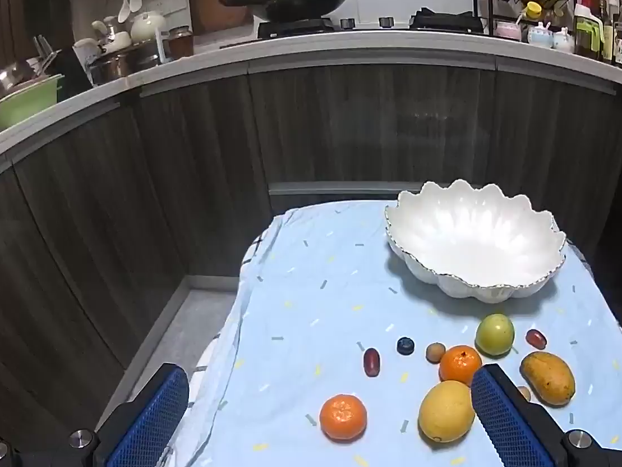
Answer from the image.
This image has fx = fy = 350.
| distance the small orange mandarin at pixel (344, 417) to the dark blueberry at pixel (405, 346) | 128 mm |
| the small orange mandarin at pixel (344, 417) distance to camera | 301 mm |
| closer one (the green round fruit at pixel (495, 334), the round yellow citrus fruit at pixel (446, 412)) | the round yellow citrus fruit |
